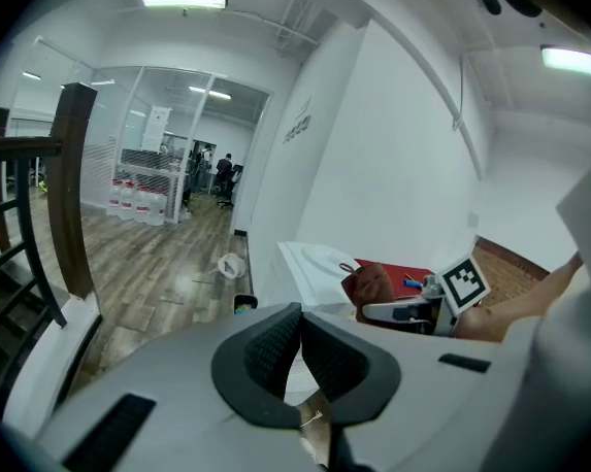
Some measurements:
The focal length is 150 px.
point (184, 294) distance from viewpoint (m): 1.067
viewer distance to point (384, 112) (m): 0.587
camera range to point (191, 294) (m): 1.101
